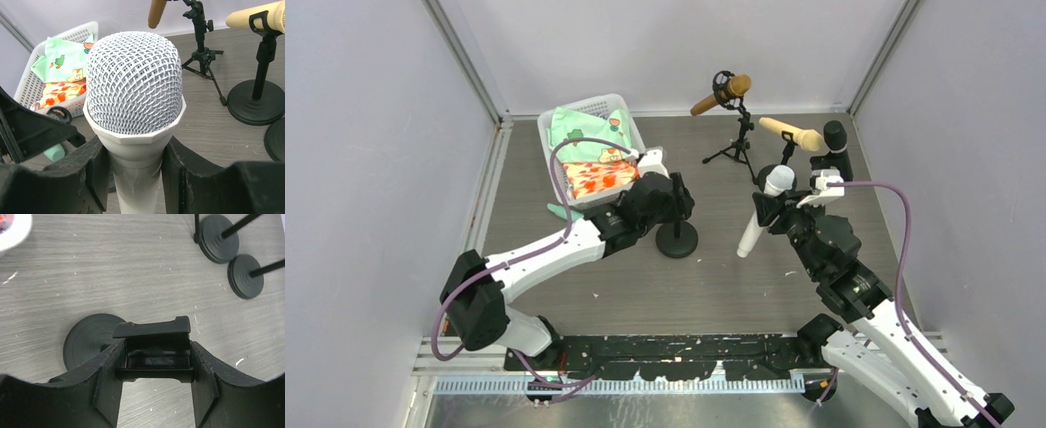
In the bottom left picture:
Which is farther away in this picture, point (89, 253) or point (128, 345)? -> point (89, 253)
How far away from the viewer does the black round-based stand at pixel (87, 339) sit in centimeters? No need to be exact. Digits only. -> 30
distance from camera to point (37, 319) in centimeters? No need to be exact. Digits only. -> 28
